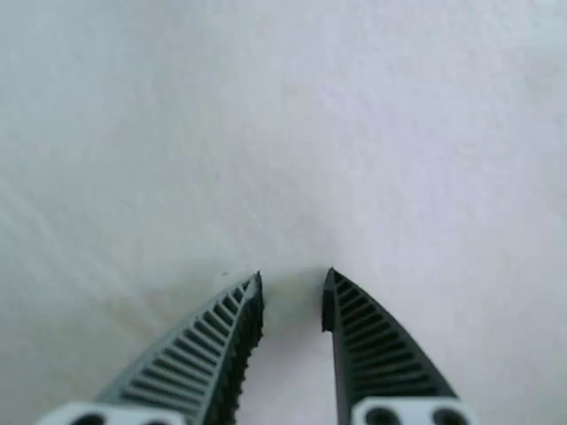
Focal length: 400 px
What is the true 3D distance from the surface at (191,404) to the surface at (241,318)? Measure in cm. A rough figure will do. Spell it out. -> Three centimetres.
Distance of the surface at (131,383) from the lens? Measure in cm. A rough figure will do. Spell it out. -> Eight centimetres.
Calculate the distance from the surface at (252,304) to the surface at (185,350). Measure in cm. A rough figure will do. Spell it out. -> Three centimetres.
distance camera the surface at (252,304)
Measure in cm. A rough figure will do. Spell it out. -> Twelve centimetres.
